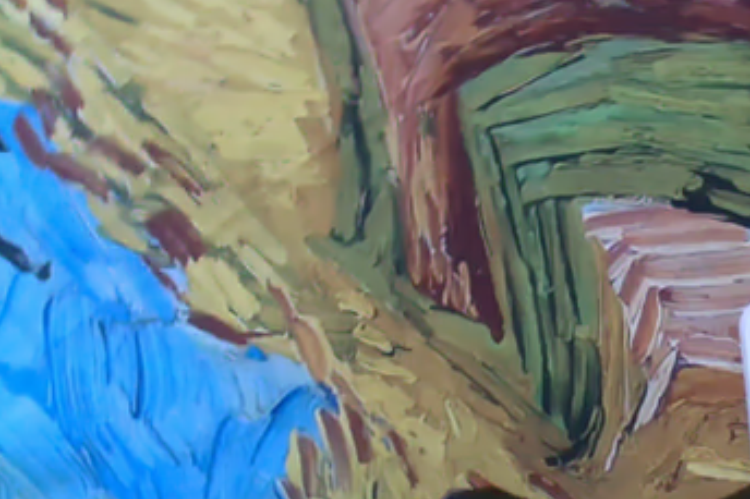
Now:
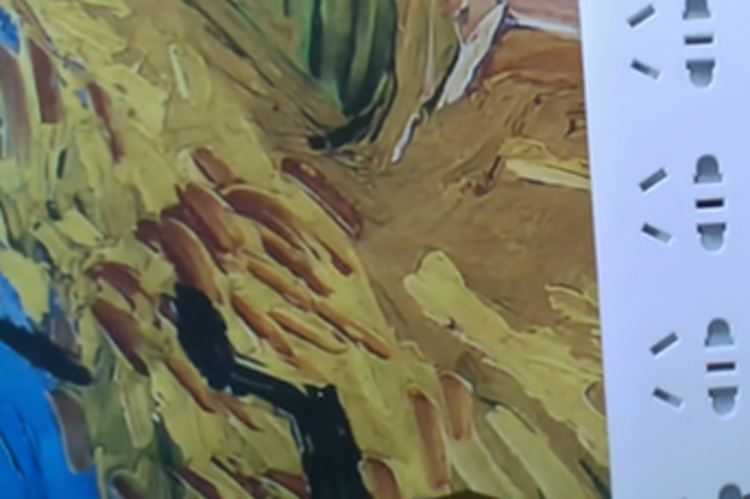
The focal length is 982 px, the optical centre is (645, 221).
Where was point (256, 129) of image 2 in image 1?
[509, 455]
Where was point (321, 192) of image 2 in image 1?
[558, 497]
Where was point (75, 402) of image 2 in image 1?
out of view
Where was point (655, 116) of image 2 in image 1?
out of view
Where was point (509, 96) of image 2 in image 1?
[685, 417]
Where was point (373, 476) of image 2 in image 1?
out of view
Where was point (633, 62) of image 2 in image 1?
out of view
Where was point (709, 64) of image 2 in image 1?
out of view
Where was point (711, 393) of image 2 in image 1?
out of view
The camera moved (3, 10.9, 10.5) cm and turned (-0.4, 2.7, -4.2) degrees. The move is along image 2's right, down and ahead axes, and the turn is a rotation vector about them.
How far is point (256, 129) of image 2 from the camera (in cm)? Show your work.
Same point in image 1: (509, 455)
Lens distortion: small
Without the rotation = (509, 455) rotated by (0.4, -2.7, 4.2) degrees = (445, 437)
Parallax in y = 437 - 129 = 308 px
Pixels from centre = 437 - 221 = 216 px
Depth = (focal length × move down - pixels from centre × move ahead) / parallax = (982 × 10.9 - 216 × 10.5) / 308 = (10703.8 - 2268) / 308 = 8435.8 / 308 = 27.4 cm
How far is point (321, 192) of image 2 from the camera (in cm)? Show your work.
Same point in image 1: (558, 497)
Lens distortion: small
Without the rotation = (558, 497) rotated by (0.4, -2.7, 4.2) degrees = (492, 482)
Parallax in y = 482 - 192 = 290 px
Pixels from centre = 482 - 221 = 261 px
Depth = (focal length × move down - pixels from centre × move ahead) / parallax = (982 × 10.9 - 261 × 10.5) / 290 = (10703.8 - 2740.5) / 290 = 7963.3 / 290 = 27.5 cm
